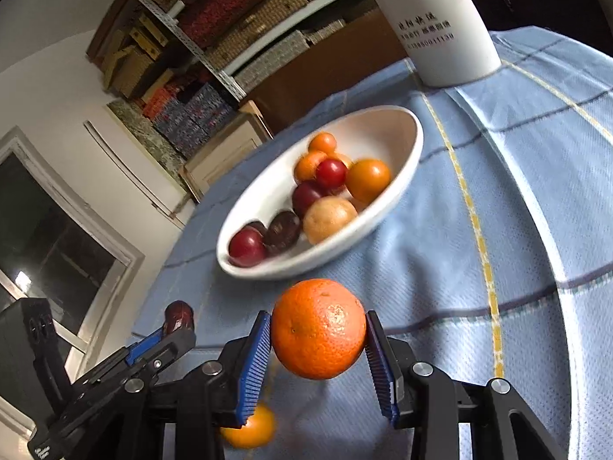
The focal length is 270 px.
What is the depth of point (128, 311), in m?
1.050
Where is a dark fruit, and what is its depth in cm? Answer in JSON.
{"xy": [286, 226], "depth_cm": 24.7}
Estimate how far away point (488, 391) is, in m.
0.060
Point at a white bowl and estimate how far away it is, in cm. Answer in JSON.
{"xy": [388, 134], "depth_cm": 27.7}
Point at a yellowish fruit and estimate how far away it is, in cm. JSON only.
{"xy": [329, 213], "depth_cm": 19.6}
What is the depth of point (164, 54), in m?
1.034
